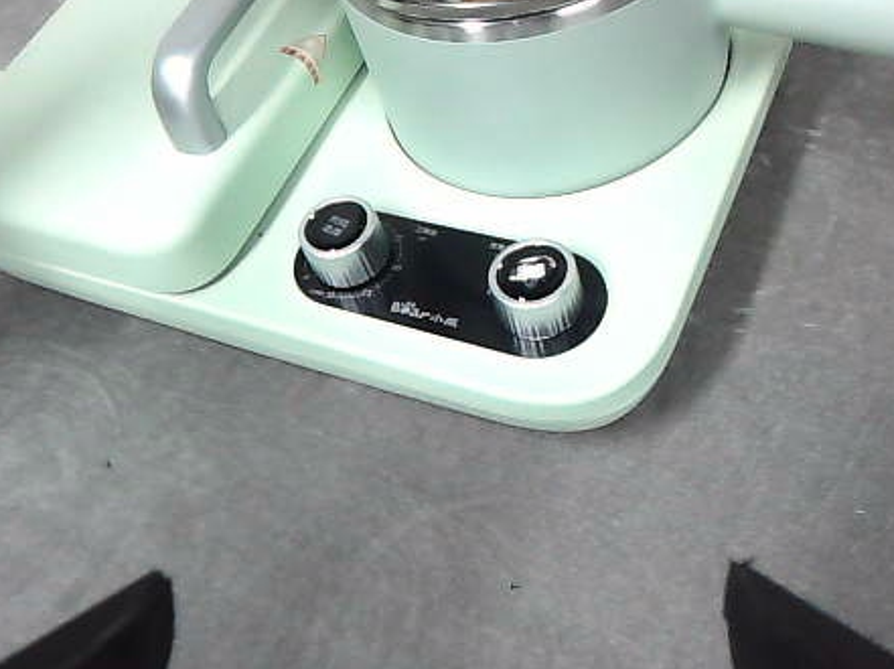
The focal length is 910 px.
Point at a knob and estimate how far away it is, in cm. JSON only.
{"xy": [343, 232], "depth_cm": 36.3}
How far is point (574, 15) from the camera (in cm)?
30.6
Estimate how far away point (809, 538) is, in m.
0.334
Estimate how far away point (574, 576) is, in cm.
34.6
